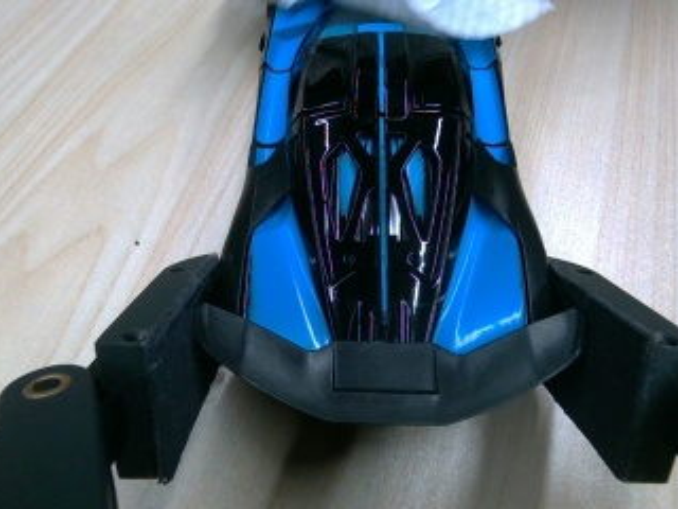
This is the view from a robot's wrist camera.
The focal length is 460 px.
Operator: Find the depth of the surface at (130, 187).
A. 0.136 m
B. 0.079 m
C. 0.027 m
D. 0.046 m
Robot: A.
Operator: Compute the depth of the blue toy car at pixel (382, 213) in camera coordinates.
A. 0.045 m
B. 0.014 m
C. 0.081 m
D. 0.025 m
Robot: C.
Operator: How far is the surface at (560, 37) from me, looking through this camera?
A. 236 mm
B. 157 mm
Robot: B.
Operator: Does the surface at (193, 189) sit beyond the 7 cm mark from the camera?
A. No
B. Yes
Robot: B.
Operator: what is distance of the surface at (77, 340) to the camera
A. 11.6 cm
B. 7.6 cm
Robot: A.
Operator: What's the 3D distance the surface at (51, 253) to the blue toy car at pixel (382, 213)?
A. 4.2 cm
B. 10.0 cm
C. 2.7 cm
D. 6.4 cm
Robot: B.
